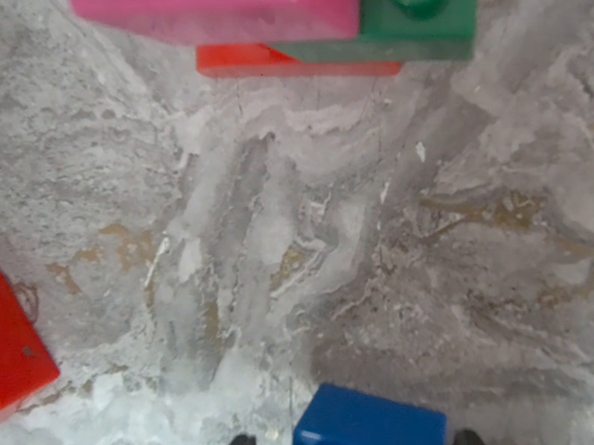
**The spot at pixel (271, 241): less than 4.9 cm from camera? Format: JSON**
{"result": false}

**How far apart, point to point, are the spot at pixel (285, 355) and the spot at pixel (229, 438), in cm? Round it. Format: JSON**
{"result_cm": 3}

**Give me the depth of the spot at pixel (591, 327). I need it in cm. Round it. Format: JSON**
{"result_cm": 9}

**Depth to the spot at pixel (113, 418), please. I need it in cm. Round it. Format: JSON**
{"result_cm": 14}

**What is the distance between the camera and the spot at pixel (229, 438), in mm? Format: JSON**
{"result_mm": 130}

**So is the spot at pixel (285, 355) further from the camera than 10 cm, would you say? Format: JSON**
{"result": true}

